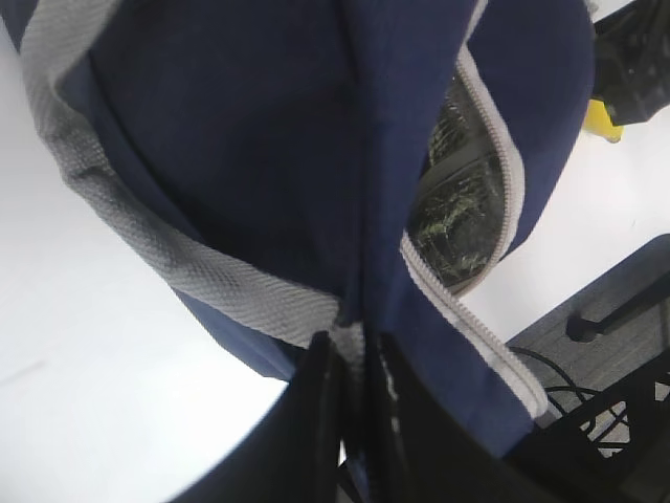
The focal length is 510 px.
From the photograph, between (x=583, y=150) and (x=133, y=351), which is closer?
(x=133, y=351)

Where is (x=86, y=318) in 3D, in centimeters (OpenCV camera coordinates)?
(-12.6, 4.2, 26.3)

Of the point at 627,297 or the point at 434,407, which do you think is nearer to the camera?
the point at 434,407

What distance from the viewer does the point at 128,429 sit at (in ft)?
0.914

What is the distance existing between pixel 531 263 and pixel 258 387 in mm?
210

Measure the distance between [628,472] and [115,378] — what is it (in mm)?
509

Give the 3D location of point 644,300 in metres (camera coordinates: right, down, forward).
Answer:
(0.853, 0.181, 1.436)

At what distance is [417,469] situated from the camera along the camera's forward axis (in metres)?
0.068

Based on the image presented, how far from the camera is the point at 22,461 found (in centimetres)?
26.1

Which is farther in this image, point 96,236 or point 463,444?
point 96,236

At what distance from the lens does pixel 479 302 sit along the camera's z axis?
360mm

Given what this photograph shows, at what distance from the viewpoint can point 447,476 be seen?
0.066m

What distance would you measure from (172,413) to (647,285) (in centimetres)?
153.0

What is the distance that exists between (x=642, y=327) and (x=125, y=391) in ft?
5.276

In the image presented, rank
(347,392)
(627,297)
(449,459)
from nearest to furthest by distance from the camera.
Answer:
(449,459), (347,392), (627,297)

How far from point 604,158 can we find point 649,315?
54.03 inches

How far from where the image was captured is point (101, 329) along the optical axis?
10.49 inches

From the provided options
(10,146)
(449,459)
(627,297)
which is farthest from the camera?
(627,297)

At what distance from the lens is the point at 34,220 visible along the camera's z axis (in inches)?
9.78

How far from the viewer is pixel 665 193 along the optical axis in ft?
1.371

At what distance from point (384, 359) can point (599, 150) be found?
0.349m

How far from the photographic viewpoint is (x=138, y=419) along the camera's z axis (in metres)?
0.280

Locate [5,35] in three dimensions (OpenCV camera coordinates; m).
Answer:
(-0.149, -0.090, 0.234)
